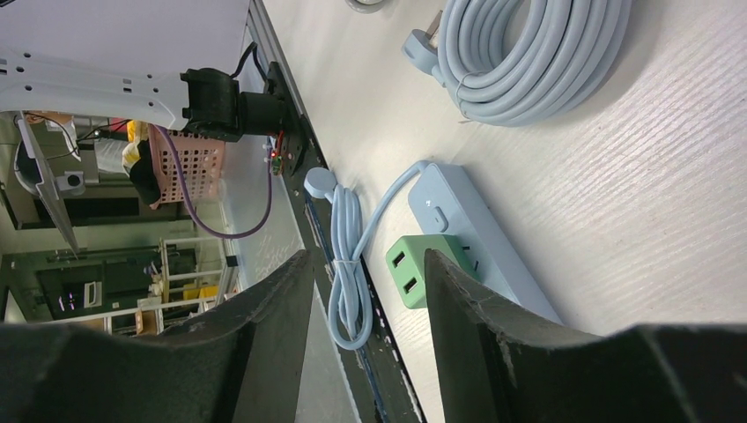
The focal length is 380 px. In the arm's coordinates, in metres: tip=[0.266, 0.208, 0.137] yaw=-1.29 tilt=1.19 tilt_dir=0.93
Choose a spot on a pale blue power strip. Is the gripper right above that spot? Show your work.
Pale blue power strip: pixel (447, 204)
Spot straight below the gripper: (557, 234)
Offset right in the picture ≈ -0.063 m
Offset up in the picture ≈ 0.016 m
Picture right, in the arm's axes = (cos(yaw), sin(yaw)) = (cos(-1.29), sin(-1.29)) = (0.277, -0.961)
Picture up, in the arm's axes = (-sin(yaw), cos(yaw)) = (0.961, 0.277)
Move = offset right · picture right + offset up · picture up = -0.063 · (0.277, -0.961) + 0.016 · (0.961, 0.277) = (-0.002, 0.065) m
Goal = tip + move = (0.266, 0.208) + (-0.002, 0.065) = (0.264, 0.273) m
Distance to move = √((-0.002)² + 0.065²) = 0.065 m
Lined up (within 0.02 m)? 0.065 ≥ 0.02, so no
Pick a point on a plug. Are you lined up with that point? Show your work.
Plug: pixel (405, 255)
Spot straight below the gripper: (557, 234)
Offset right in the picture ≈ -0.050 m
Offset up in the picture ≈ -0.012 m
Picture right, in the arm's axes = (cos(yaw), sin(yaw)) = (cos(-1.29), sin(-1.29)) = (0.277, -0.961)
Picture up, in the arm's axes = (-sin(yaw), cos(yaw)) = (0.961, 0.277)
Move = offset right · picture right + offset up · picture up = -0.050 · (0.277, -0.961) + (-0.012) · (0.961, 0.277) = (-0.025, 0.045) m
Goal = tip + move = (0.266, 0.208) + (-0.025, 0.045) = (0.241, 0.253) m
Distance to move = √((-0.025)² + 0.045²) = 0.051 m
Lined up (within 0.02 m)? 0.051 ≥ 0.02, so no
